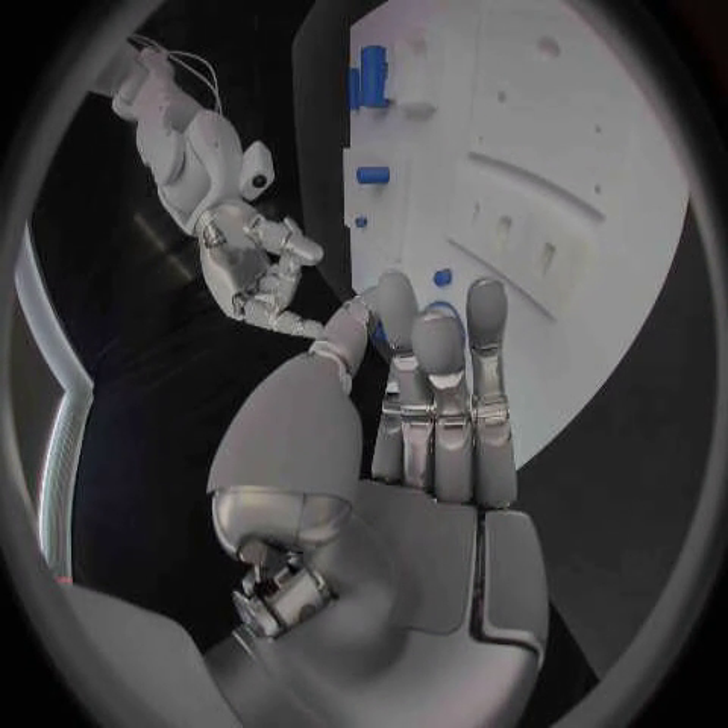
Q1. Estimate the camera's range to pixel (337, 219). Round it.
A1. 15 inches

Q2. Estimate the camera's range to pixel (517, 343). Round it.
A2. 6 inches

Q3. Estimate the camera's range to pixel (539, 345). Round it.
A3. 5 inches

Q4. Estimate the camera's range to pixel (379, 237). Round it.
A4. 10 inches

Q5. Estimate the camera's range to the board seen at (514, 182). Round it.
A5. 4 inches

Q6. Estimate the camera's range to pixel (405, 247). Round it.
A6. 9 inches

